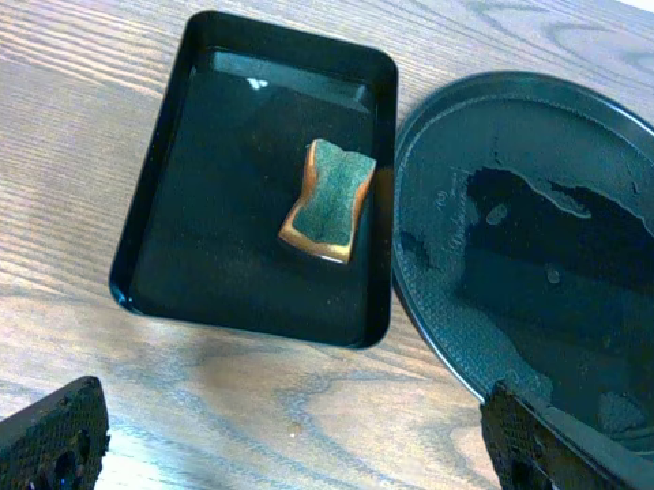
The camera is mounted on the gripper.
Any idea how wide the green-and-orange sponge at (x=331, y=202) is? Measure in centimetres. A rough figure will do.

About 5 centimetres across.

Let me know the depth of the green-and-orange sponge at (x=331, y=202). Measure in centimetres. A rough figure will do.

Somewhere near 33 centimetres.

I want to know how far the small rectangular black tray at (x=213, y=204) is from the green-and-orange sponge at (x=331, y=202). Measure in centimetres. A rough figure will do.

Around 9 centimetres.

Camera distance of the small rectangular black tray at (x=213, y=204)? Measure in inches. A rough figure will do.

That's 14 inches.

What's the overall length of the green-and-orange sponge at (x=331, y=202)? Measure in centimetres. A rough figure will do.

close to 9 centimetres

